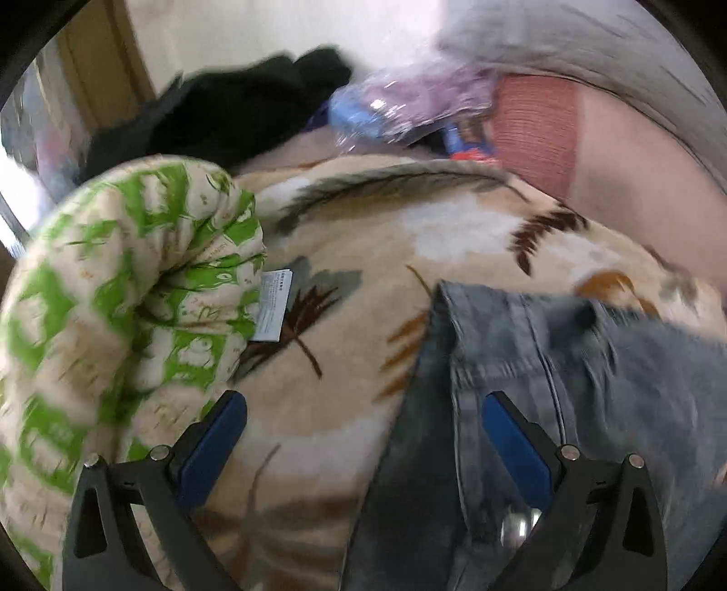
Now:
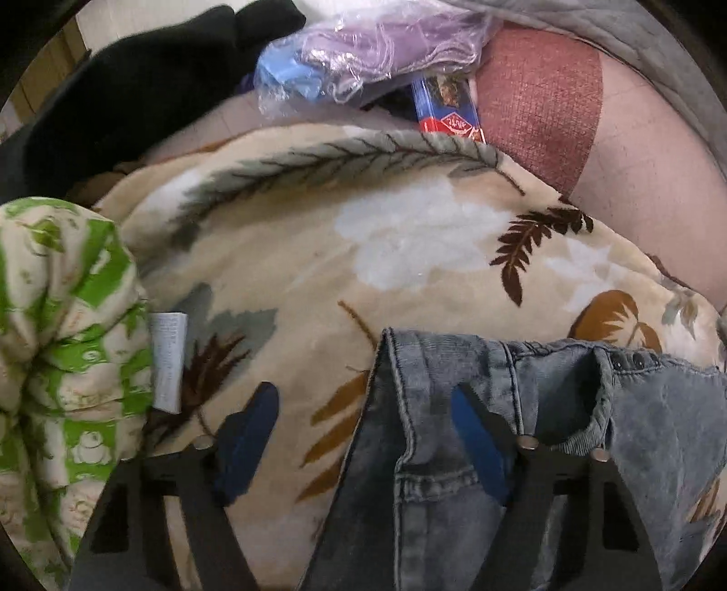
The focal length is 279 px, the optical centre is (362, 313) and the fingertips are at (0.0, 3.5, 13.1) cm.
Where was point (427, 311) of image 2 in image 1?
[465, 275]
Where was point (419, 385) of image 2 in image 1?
[465, 309]
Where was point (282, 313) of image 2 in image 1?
[366, 273]
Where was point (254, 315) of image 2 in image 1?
[345, 274]
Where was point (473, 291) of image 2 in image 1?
[496, 266]
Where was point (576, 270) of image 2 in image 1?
[575, 255]
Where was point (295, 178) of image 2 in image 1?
[374, 187]
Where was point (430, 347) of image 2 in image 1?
[469, 290]
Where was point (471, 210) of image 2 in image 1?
[491, 214]
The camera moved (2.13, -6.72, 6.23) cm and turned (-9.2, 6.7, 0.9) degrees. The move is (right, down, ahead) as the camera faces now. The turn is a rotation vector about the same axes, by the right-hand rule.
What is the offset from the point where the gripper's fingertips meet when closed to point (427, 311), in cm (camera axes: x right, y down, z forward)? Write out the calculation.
Same point in image 1: (465, 275)
Lens distortion: small
Without the rotation = (465, 275) rotated by (9.2, -6.7, -0.9) degrees = (431, 229)
Parallax in y = 229 − 311 = -82 px
Pixels from centre = 229 − 313 = -84 px
Depth = (focal length × move down − pixels from centre × move ahead) ÷ parallax = (279 × (-6.72) − (-84) × 6.23) ÷ (-82) = (-1874.88 − (-523.32)) ÷ (-82) = -1351.56 ÷ (-82) = 16.5 cm
Right of the camera = (x − centre x) × depth ÷ focal length = (427 − 362) × 16.5 ÷ 279 = 3.8 cm
Down from the camera = (y − centre y) × depth ÷ focal length = (311 − 313) × 16.5 ÷ 279 = -0.1 cm
From the fingertips = (right, down, depth) − fingertips = (3.8, -0.1, 16.5) − (0.0, 3.5, 13.1) = (3.8, -3.6, 3.4) cm
Between the fingers? no
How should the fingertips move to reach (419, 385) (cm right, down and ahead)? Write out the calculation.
Same point in image 1: (465, 309)
Lens distortion: small
Without the rotation = (465, 309) rotated by (9.2, -6.7, -0.9) degrees = (430, 263)
Parallax in y = 263 − 385 = -122 px
Pixels from centre = 263 − 313 = -50 px
Depth = (focal length × move down − pixels from centre × move ahead) ÷ parallax = (279 × (-6.72) − (-50) × 6.23) ÷ (-122) = (-1874.88 − (-311.5)) ÷ (-122) = -1563.38 ÷ (-122) = 12.8 cm
Right of the camera = (x − centre x) × depth ÷ focal length = (419 − 362) × 12.8 ÷ 279 = 2.6 cm
Down from the camera = (y − centre y) × depth ÷ focal length = (385 − 313) × 12.8 ÷ 279 = 3.3 cm
From the fingertips = (right, down, depth) − fingertips = (2.6, 3.3, 12.8) − (0.0, 3.5, 13.1) = (2.6, -0.2, -0.3) cm
Between the fingers? maybe
